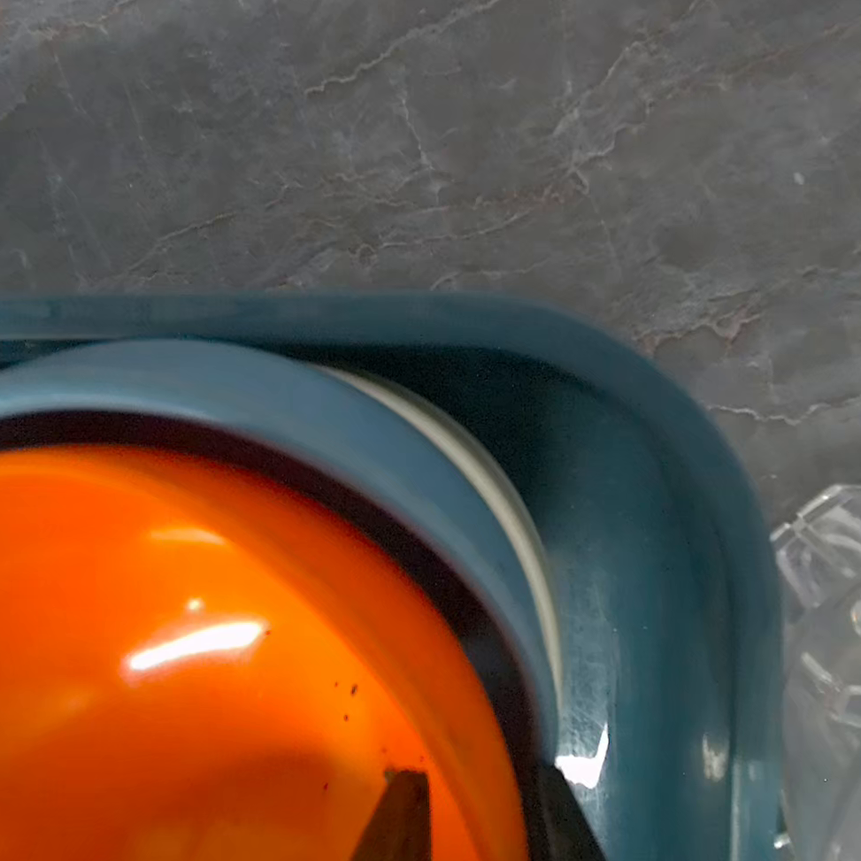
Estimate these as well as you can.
**Question:** Would turning the camera left reduce the error in centring the orange bowl near 134,668?
**Answer:** yes

**Question:** If only the left half of the picture were kept, would the part of the orange bowl near 134,668 be cropped out?
**Answer:** no

